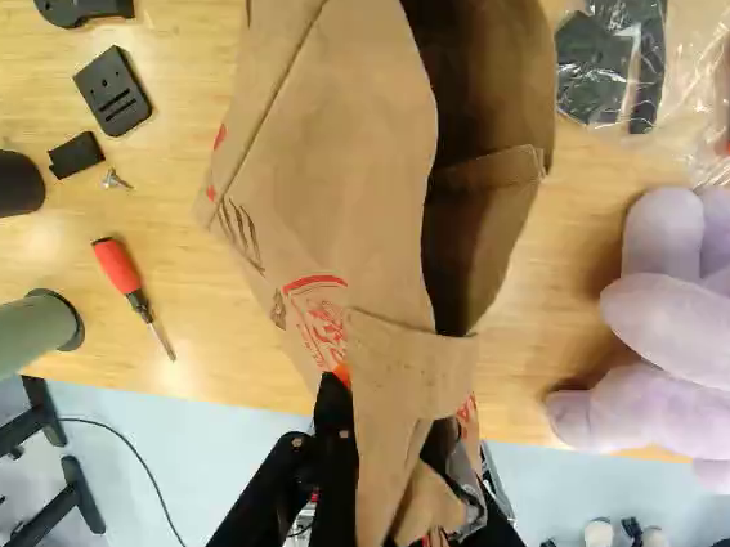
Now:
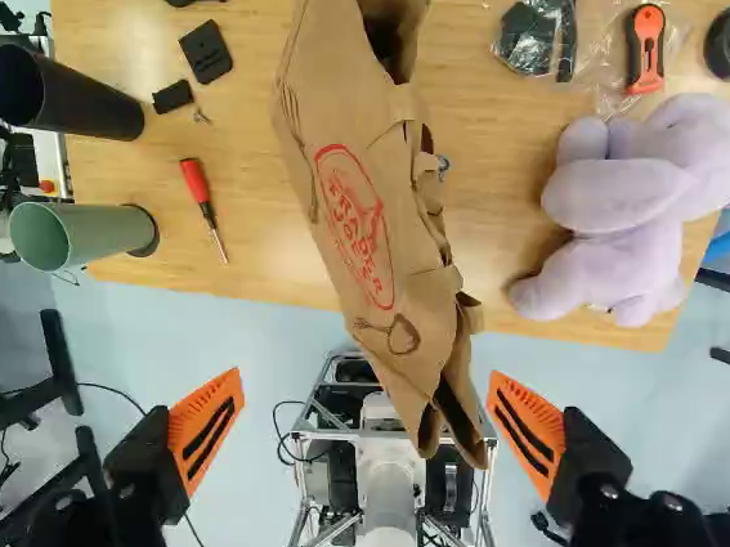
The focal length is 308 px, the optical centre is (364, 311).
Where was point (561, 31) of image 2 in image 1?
[641, 59]
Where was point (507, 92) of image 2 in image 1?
[555, 146]
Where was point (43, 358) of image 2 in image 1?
[20, 390]
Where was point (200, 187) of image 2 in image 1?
[127, 274]
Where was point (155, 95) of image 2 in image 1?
[52, 154]
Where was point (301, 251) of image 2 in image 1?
[268, 349]
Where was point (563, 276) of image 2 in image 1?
[628, 415]
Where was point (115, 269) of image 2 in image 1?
[38, 364]
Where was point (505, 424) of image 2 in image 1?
moved
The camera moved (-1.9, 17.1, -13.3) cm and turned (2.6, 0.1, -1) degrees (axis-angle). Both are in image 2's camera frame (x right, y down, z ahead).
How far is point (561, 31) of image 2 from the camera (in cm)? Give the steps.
Match in image 1: (641, 59)
Lens distortion: too large to triangulate
Estimated depth ≈ 39.7 cm
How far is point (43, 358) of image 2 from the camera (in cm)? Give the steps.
Match in image 1: (20, 390)
Lens distortion: too large to triangulate
Estimated depth ≈ 153.8 cm
